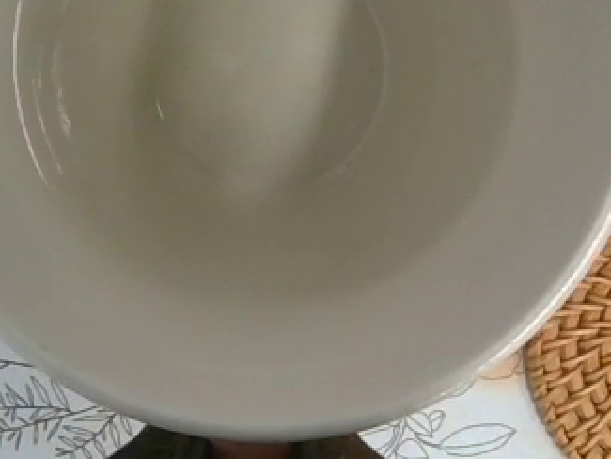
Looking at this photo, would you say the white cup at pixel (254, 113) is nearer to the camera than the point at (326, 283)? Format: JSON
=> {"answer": false}
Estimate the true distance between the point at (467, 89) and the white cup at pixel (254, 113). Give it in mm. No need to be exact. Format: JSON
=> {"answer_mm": 40}
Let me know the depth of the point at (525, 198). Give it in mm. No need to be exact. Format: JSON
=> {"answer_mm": 90}
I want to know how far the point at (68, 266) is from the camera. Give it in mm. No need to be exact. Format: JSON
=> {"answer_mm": 96}
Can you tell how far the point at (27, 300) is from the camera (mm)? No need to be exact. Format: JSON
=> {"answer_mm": 91}
